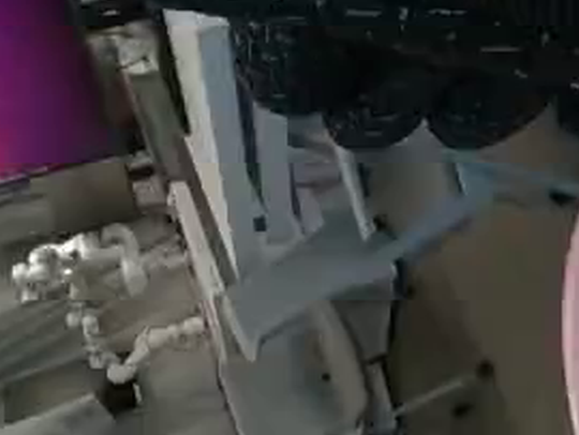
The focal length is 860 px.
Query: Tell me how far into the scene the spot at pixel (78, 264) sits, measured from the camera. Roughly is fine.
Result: The depth is 388 centimetres.
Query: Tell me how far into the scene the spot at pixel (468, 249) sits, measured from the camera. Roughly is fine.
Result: The depth is 262 centimetres.
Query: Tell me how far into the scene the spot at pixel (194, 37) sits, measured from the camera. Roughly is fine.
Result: The depth is 129 centimetres.
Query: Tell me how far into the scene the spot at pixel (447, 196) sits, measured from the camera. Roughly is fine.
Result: The depth is 134 centimetres.
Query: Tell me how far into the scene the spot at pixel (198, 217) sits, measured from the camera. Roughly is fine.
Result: The depth is 344 centimetres.
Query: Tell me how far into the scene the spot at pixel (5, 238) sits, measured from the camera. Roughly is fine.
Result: The depth is 442 centimetres.
